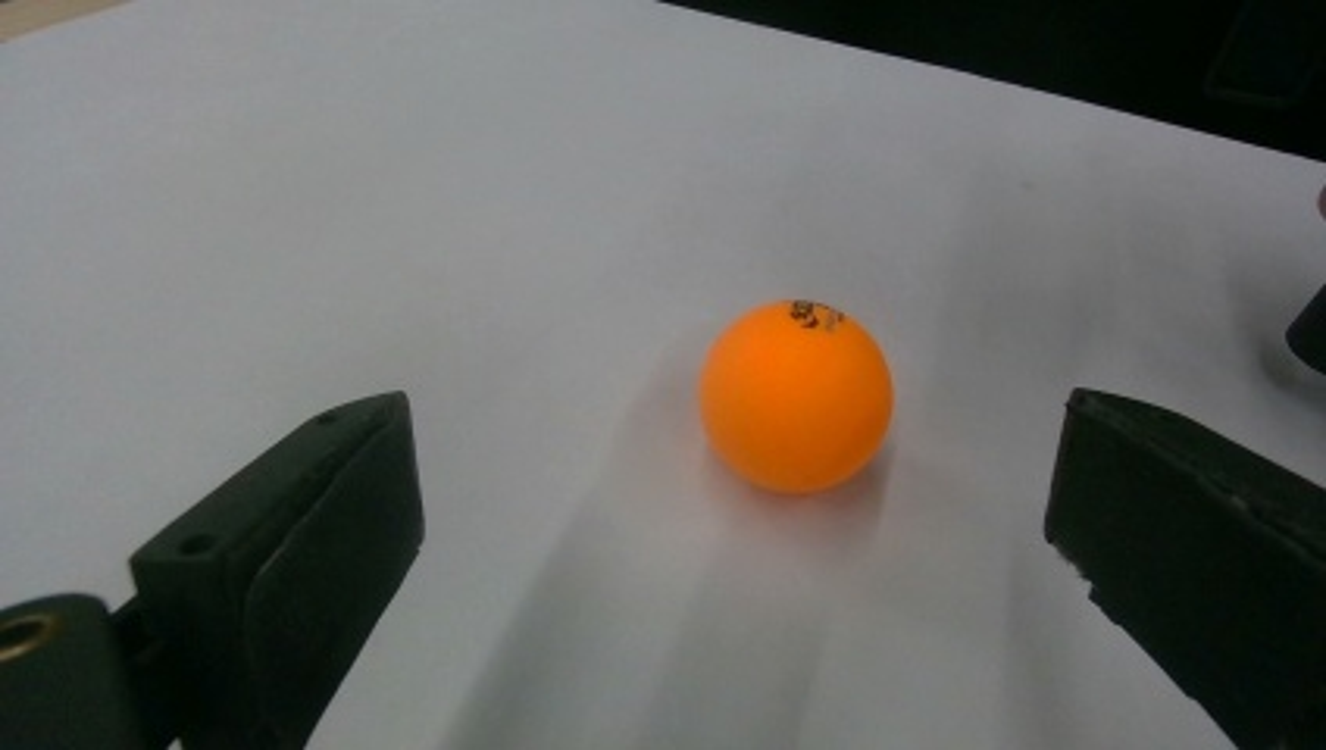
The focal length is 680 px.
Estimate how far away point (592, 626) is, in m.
0.130
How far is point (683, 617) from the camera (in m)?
0.132
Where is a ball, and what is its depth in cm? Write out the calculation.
Pixel: (799, 398)
Opposite edges: (698, 396), (892, 396)
Span in the image = 892 - 698 = 194 px
True span ~ 3.8 cm
Depth = focal length * true span / span in the image = 680 * 3.8 / 194 = 13.3 cm
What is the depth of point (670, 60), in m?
0.297
